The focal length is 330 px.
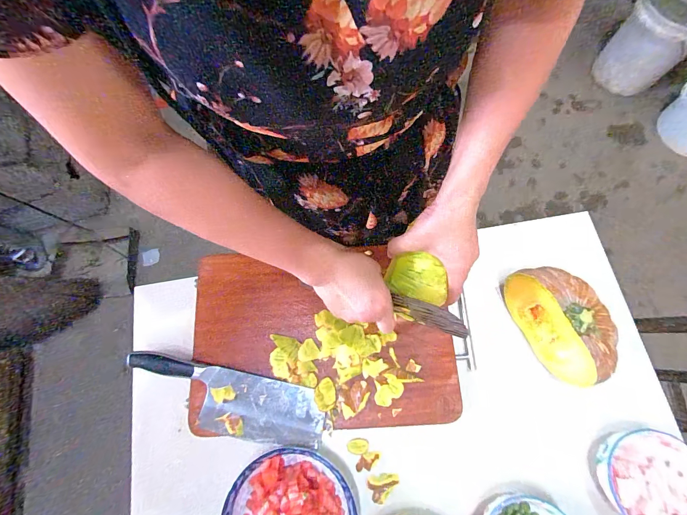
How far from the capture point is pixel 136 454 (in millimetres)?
470

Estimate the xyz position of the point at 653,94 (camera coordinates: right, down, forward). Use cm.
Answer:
(125.8, -66.3, 133.7)

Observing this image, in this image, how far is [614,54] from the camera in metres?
1.260

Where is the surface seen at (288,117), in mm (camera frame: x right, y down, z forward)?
(-35, -88, 205)

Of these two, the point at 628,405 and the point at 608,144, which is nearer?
the point at 628,405

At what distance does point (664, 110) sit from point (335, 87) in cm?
177.0

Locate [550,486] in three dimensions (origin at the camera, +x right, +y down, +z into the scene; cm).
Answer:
(28.9, 31.9, 45.9)

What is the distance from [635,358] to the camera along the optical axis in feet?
1.661

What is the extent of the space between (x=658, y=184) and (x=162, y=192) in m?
1.796

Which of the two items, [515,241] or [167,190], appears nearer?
[167,190]

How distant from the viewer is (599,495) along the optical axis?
448 mm

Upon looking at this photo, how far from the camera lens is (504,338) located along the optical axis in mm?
569

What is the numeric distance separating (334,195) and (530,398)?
0.440m

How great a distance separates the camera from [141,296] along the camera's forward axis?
0.548m

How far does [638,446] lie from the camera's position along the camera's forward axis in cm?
45.0

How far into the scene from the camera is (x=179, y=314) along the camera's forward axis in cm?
58.2

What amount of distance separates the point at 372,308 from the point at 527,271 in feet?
0.824

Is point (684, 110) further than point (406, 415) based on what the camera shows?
Yes

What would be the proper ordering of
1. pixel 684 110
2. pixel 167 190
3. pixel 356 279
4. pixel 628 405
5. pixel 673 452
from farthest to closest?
pixel 684 110, pixel 628 405, pixel 673 452, pixel 356 279, pixel 167 190

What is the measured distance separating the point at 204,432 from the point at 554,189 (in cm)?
144.4

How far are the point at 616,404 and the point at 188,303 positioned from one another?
71.5cm

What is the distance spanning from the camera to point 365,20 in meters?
0.157

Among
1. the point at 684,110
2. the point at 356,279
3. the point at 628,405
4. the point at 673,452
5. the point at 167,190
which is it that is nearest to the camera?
the point at 167,190
